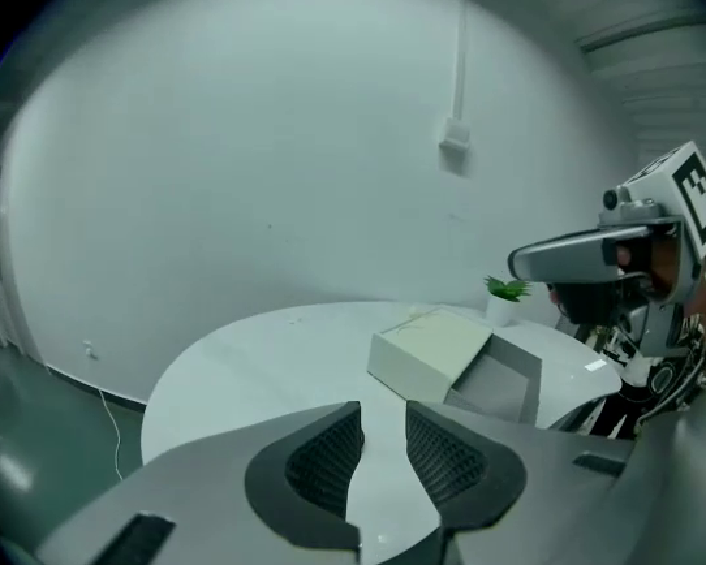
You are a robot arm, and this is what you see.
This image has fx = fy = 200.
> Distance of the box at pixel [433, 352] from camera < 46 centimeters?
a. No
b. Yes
b. Yes
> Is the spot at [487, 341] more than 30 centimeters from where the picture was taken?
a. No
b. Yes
b. Yes
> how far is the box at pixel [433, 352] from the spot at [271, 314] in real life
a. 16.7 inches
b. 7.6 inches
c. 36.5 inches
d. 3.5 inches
a. 16.7 inches
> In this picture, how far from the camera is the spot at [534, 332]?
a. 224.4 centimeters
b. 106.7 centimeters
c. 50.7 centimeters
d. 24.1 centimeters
c. 50.7 centimeters
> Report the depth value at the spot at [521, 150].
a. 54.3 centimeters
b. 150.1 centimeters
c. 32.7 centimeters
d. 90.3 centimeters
a. 54.3 centimeters
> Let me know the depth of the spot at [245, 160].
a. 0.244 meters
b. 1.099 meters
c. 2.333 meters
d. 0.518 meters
d. 0.518 meters
